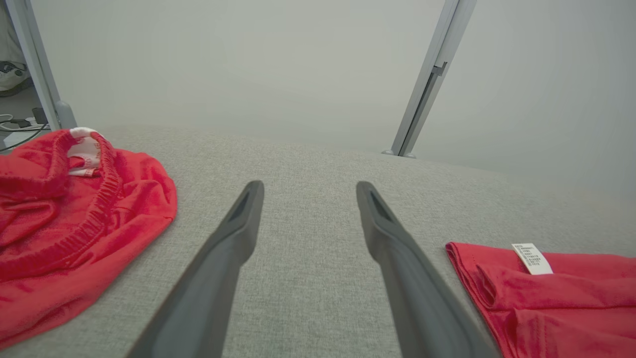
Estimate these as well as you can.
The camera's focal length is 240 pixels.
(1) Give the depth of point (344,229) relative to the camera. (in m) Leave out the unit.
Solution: 0.237
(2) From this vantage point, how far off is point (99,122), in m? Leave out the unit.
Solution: 0.689
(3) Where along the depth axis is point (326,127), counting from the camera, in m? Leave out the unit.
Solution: 0.690
